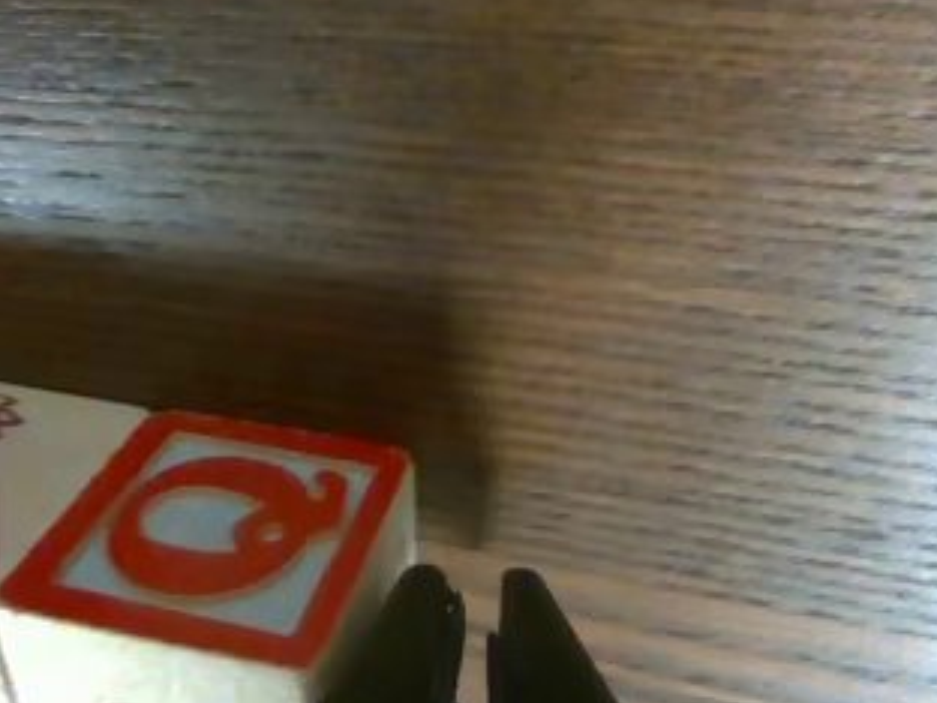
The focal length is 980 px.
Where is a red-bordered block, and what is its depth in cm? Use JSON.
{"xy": [316, 485], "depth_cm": 9.4}
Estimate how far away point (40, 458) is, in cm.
9.7
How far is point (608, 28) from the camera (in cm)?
7.8
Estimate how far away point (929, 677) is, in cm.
10.0
